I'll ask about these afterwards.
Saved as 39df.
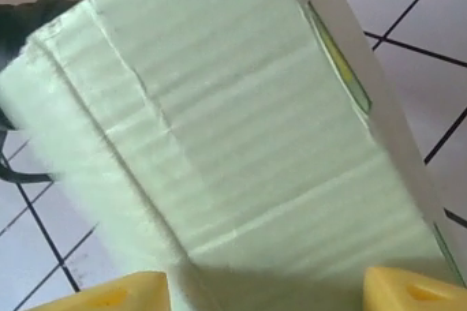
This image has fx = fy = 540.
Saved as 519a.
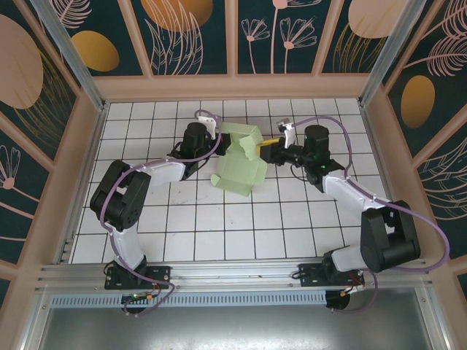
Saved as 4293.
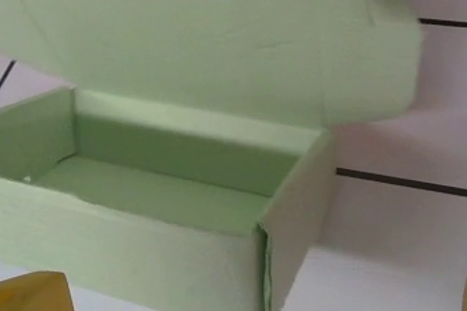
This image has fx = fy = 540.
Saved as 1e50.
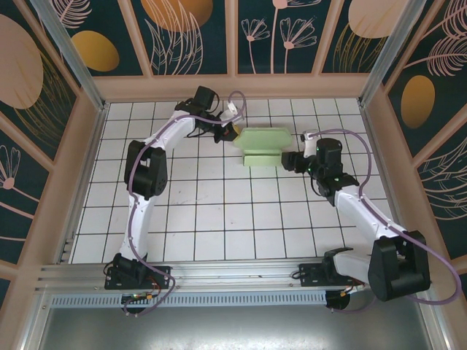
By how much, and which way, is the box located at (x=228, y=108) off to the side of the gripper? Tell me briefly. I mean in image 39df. Approximately 0.6 cm to the left.
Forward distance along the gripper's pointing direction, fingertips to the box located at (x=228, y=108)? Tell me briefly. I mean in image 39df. Approx. 0.9 cm.
